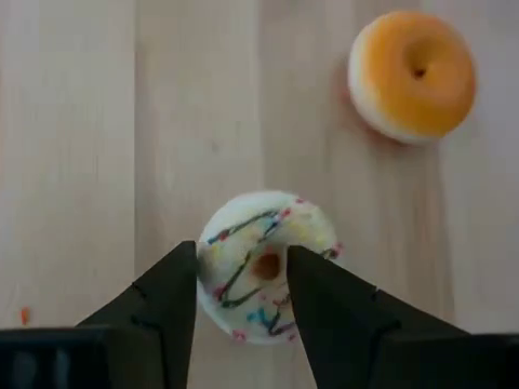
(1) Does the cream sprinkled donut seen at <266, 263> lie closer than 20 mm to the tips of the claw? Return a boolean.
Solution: true
